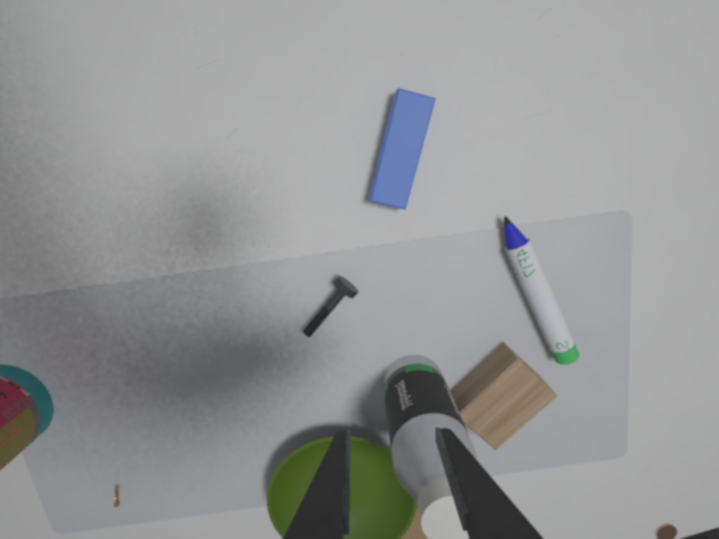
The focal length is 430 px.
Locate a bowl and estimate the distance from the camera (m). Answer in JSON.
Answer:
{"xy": [369, 489], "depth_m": 0.359}

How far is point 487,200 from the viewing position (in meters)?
0.306

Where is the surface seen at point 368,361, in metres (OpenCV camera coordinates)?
(0.007, 0.072, 0.334)

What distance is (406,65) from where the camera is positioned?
11.10 inches

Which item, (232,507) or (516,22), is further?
(232,507)

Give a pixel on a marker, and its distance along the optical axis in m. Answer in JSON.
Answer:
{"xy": [539, 294], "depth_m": 0.304}

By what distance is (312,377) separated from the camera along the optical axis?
0.336 m

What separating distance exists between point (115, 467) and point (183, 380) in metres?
0.101

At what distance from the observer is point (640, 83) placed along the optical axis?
0.288m

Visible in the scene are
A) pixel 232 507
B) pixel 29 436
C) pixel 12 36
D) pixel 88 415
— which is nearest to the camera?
pixel 12 36

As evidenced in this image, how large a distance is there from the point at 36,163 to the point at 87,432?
0.693ft

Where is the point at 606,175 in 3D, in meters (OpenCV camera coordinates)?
(0.176, -0.067, 0.303)

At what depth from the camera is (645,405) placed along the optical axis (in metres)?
0.351

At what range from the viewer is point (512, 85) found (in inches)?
11.29

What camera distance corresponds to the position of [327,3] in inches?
10.70

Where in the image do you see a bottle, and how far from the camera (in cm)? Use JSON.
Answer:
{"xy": [413, 439], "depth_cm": 24.1}

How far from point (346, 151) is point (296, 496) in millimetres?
280

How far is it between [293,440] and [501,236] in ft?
0.762

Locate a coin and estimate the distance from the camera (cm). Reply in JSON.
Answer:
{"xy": [666, 531], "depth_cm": 38.2}

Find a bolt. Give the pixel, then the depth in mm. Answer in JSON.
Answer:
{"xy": [332, 303], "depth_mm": 307}

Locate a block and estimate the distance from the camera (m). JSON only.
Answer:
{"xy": [401, 148], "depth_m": 0.276}

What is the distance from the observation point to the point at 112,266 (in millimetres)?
311
